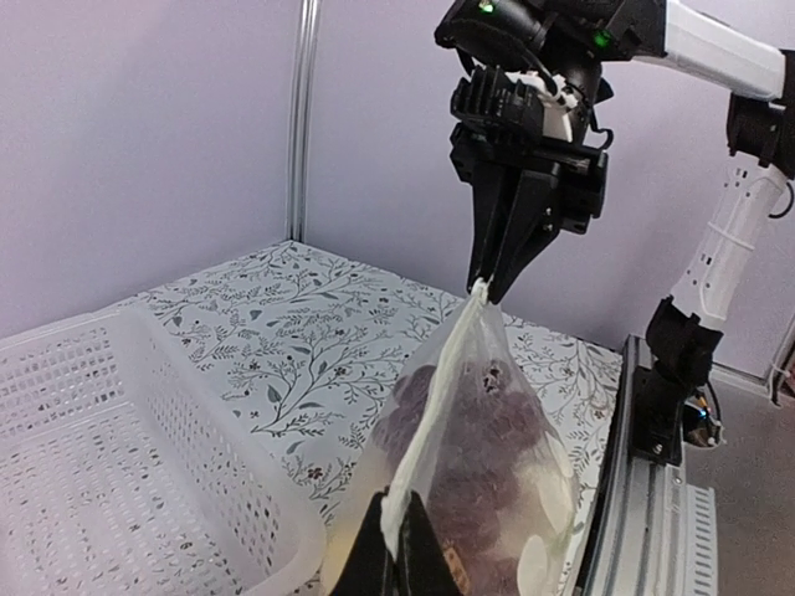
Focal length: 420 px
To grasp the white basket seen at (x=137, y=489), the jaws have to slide left.
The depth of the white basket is 30 centimeters.
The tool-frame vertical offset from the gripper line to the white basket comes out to 20 centimeters down.
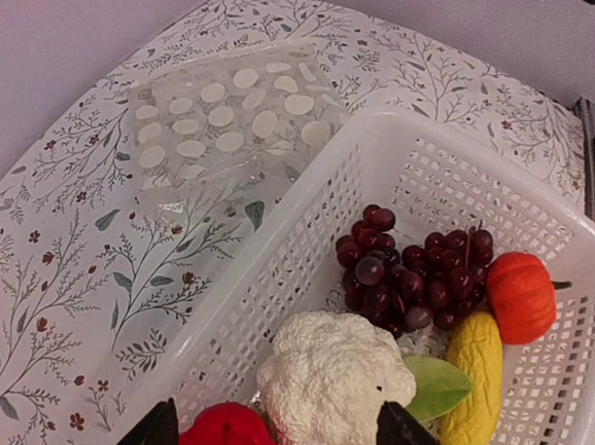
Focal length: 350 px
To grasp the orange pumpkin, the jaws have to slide right.
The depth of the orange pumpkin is 22 centimeters.
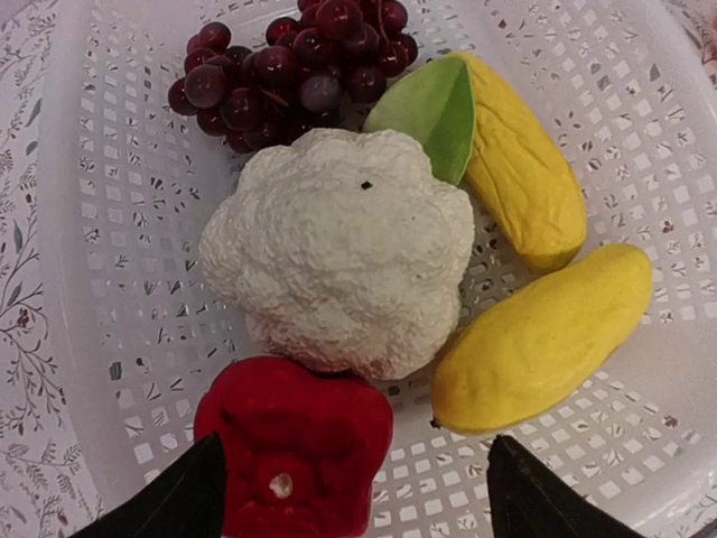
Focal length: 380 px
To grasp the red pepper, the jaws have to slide left.
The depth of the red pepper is 11 centimeters.
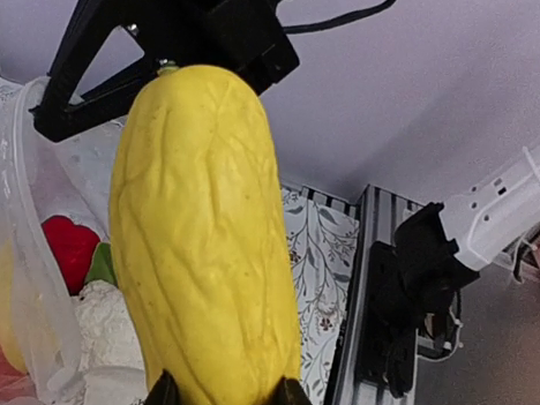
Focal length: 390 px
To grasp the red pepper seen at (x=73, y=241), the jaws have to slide left.
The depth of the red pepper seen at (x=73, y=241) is 33 centimeters.
